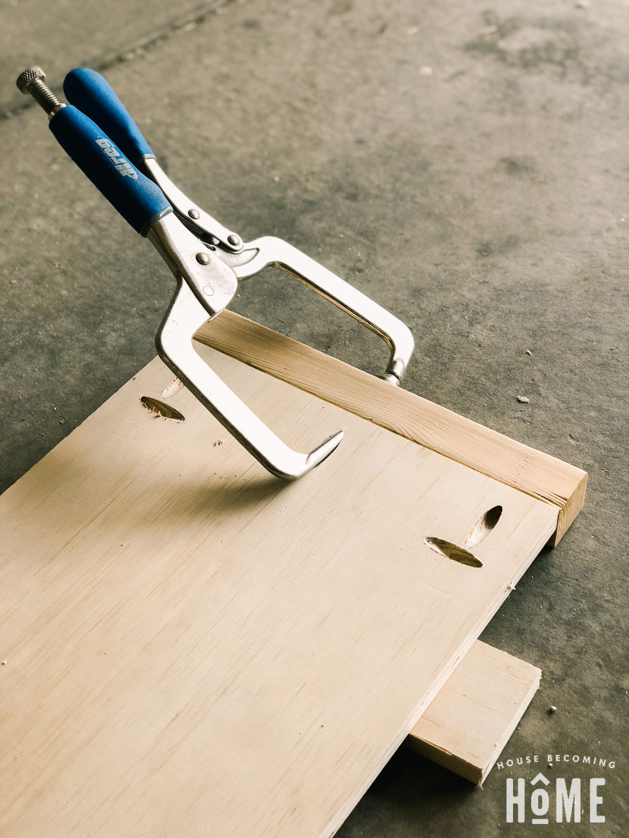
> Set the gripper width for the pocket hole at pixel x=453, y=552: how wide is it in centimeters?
0.8 cm
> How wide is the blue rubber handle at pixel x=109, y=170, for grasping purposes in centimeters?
2.5 cm
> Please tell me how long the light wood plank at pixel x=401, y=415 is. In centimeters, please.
27.2 cm
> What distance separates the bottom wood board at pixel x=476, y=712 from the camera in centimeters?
69.6 cm
